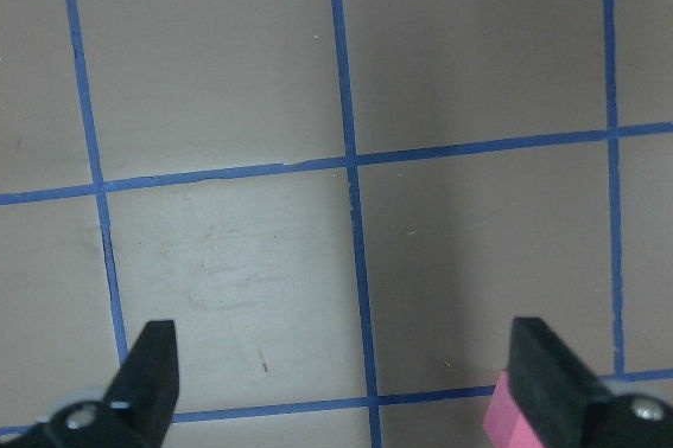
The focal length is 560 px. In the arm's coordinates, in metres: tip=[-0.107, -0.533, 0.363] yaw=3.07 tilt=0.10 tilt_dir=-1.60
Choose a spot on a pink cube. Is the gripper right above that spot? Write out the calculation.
Pink cube: at (519, 446)
Where the gripper would land: (326, 195)
Offset right in the image ≈ 0.164 m
Offset up in the image ≈ -0.217 m
Image right, in the arm's axes = (cos(yaw), sin(yaw)) = (cos(3.07), sin(3.07)) = (-0.997, 0.072)
Image up, in the arm's axes = (-sin(yaw), cos(yaw)) = (-0.072, -0.997)
Move = offset right · image right + offset up · image up = 0.164 · (-0.997, 0.072) + (-0.217) · (-0.072, -0.997) = (-0.148, 0.228) m
New position = tip + move = (-0.107, -0.533) + (-0.148, 0.228) = (-0.255, -0.305) m
Distance to move = √((-0.148)² + 0.228²) = 0.272 m
Lined up (within 0.02 m)? 0.272 ≥ 0.02, so no
